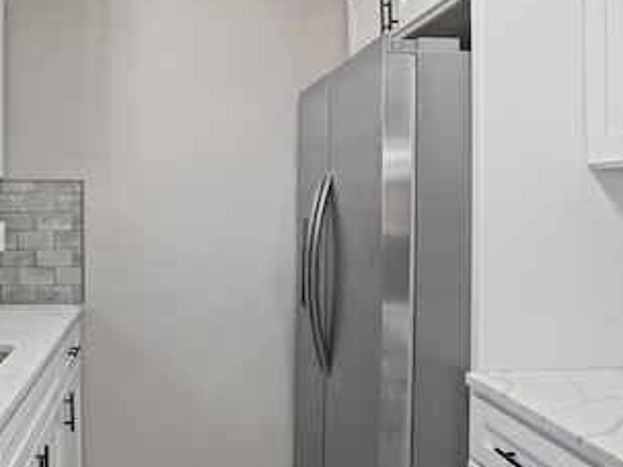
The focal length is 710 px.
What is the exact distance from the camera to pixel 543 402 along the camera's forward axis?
1738 mm

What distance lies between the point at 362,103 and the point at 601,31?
61cm

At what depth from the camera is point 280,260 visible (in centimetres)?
309

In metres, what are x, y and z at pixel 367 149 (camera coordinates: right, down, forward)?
(0.15, -0.24, 2.08)

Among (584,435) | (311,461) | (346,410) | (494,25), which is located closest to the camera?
(584,435)

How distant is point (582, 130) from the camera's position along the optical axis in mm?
1993

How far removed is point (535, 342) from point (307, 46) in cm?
163

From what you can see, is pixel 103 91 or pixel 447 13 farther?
pixel 103 91

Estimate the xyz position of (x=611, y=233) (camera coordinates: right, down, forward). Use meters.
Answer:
(0.76, -0.01, 2.02)

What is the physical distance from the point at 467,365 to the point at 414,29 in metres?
1.08

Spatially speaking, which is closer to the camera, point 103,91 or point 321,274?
point 321,274

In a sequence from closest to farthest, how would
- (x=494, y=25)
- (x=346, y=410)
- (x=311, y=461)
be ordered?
(x=494, y=25), (x=346, y=410), (x=311, y=461)

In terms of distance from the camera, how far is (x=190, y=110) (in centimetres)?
299

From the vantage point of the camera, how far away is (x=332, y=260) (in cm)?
237

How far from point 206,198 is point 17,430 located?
1545 mm

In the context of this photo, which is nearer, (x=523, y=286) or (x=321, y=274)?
(x=523, y=286)

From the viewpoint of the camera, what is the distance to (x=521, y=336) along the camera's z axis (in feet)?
6.49

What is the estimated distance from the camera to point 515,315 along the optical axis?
197 cm

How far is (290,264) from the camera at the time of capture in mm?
3098

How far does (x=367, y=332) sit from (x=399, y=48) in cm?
79

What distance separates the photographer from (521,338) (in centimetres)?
198

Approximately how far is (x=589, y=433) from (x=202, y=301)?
1.80m

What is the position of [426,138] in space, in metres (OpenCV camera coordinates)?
(0.29, -0.25, 1.93)
